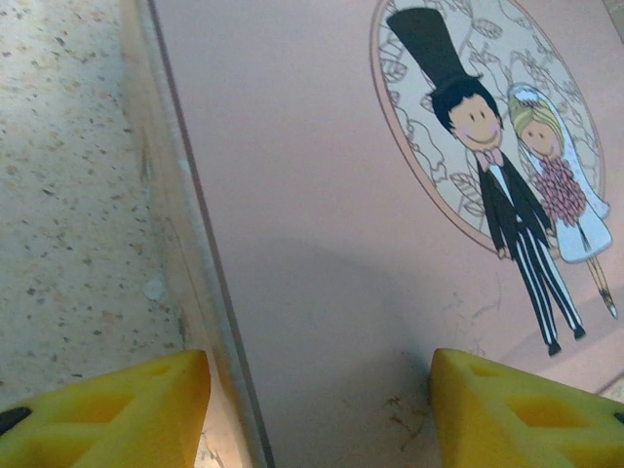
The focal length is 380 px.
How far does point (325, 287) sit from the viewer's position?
0.293ft

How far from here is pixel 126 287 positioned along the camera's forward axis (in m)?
0.146

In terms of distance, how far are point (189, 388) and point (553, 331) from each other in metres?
0.109

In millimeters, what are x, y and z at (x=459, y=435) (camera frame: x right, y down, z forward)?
(29, 40, 75)

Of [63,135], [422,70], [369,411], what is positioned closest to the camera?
[369,411]

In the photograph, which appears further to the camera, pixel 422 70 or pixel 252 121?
pixel 422 70

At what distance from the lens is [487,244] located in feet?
0.379

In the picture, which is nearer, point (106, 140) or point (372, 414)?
point (372, 414)

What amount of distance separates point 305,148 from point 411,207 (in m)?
0.034

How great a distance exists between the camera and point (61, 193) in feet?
0.474

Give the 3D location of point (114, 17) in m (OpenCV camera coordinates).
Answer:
(-0.091, -0.100, 0.173)

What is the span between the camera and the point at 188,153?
8.4 centimetres

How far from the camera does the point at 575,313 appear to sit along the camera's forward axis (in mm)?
125

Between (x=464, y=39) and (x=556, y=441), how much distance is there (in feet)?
0.431

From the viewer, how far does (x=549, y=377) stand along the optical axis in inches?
4.46

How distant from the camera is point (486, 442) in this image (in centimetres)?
6.4

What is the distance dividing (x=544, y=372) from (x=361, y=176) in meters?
0.081

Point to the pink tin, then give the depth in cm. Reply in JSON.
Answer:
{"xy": [322, 322], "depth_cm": 8.7}
